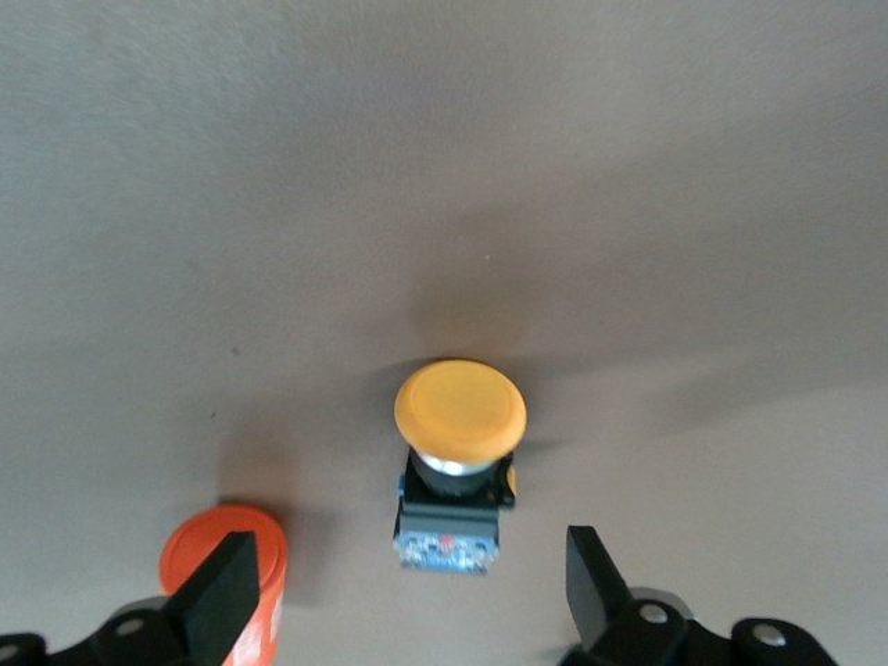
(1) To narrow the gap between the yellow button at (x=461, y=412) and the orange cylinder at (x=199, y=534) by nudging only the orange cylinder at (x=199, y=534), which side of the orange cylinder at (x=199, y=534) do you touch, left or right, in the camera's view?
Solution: Left.
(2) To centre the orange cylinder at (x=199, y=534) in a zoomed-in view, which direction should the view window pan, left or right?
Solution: Left.
